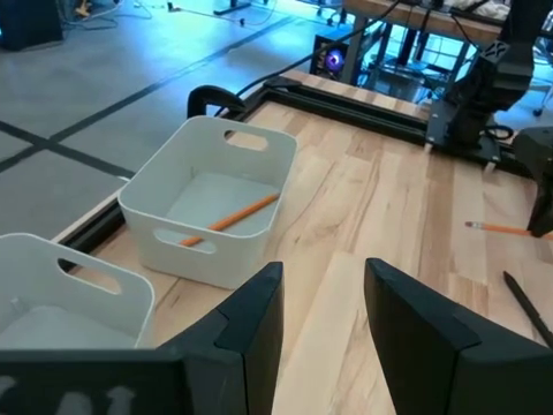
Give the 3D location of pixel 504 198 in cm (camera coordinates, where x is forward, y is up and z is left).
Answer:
(55.8, 1.3, -34.9)

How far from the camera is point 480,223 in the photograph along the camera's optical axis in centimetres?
50.3

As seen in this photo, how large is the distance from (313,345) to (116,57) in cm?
317.1

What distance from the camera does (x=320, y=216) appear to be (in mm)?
475

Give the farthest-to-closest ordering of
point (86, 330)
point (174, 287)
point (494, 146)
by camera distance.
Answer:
point (494, 146) > point (174, 287) > point (86, 330)

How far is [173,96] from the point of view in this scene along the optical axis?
8.353 feet

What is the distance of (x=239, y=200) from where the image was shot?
47.5 centimetres

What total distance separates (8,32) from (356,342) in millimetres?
3328

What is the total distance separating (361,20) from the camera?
6.064 ft

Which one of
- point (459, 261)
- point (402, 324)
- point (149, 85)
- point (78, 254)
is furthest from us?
point (149, 85)

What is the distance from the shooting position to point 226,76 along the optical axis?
2894 mm

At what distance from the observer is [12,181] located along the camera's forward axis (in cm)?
168.8

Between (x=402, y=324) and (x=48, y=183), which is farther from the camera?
(x=48, y=183)

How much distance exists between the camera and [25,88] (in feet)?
7.76

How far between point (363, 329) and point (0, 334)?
1.014 feet

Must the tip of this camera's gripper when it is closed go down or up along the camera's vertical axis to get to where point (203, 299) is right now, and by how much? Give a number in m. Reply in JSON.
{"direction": "down", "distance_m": 0.068}

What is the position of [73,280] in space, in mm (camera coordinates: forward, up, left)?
(302, -59, 163)

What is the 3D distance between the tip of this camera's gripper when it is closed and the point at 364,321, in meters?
0.28

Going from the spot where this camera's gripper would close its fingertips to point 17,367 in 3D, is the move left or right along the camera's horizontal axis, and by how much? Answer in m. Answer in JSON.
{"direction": "left", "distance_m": 0.038}

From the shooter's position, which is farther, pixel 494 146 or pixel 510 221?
pixel 494 146

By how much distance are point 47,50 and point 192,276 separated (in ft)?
10.62

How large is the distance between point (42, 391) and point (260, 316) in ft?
0.13

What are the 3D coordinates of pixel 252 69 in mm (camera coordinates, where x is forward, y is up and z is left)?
(3064, 1124, 192)

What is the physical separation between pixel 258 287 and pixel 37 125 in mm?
2422

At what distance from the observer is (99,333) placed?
315 millimetres

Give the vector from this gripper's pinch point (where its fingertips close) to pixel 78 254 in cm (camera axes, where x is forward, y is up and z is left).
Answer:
(17.3, -1.5, 16.1)

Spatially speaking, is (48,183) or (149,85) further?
(149,85)
